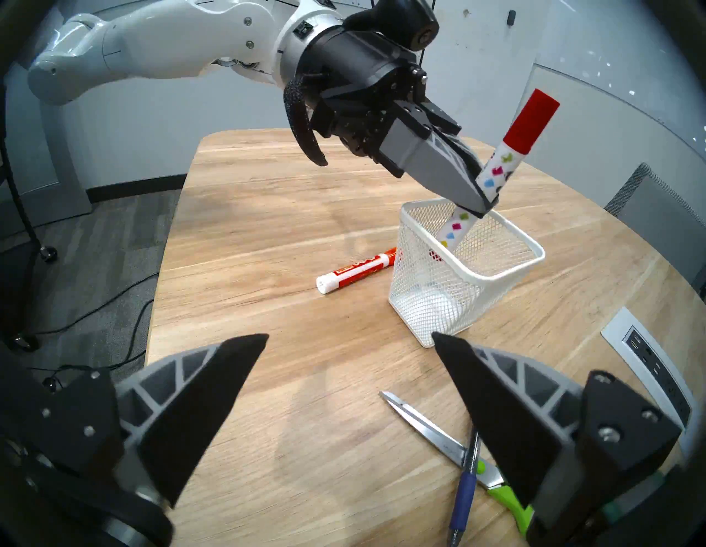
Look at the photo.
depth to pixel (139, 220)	148 cm.
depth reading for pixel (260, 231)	35 cm.
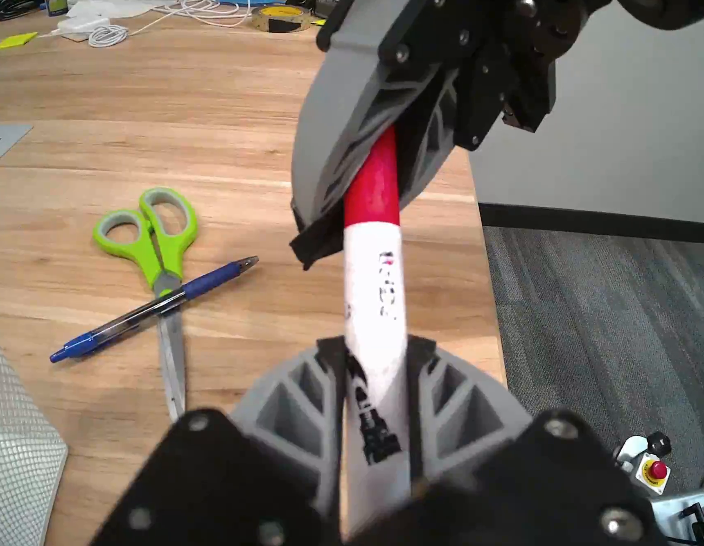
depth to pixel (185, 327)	26 cm.
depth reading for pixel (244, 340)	26 cm.
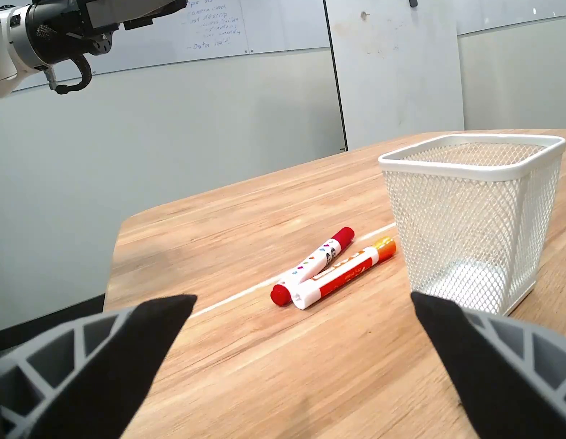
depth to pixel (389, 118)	236 cm.
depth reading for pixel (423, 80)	244 cm.
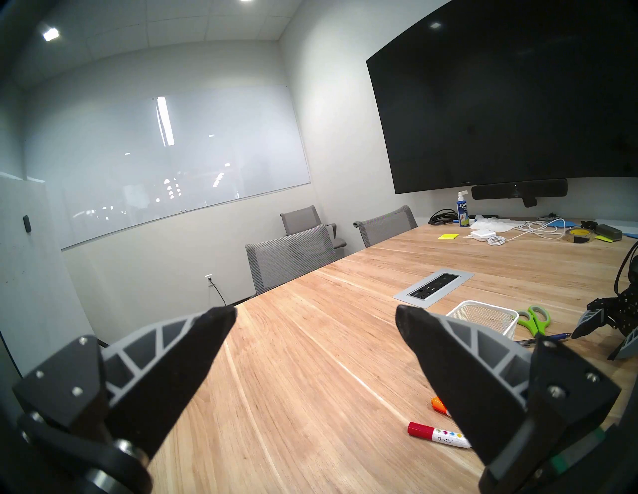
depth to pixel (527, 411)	4 cm.
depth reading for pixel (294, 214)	284 cm.
